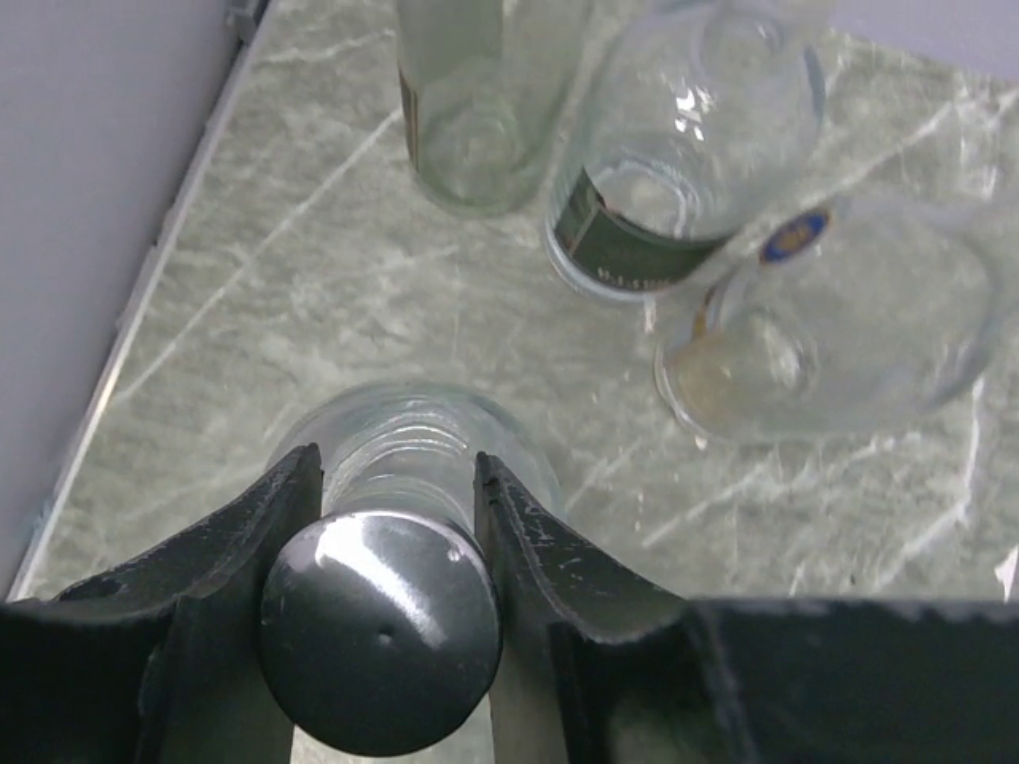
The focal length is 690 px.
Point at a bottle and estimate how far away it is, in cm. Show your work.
Location: (696, 134)
Edges: (585, 101), (794, 179)
Size in pixels = sqrt((794 - 585)^2 + (179 - 101)^2) = 223 px
Physical size ≈ 8.7 cm
Depth = focal length * physical size / size in pixels = 690 * 8.7 / 223 = 26.9 cm
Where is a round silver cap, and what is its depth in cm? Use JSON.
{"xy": [378, 627], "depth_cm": 9.2}
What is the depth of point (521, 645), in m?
0.07
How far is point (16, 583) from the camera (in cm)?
38.3
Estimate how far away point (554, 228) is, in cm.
36.0
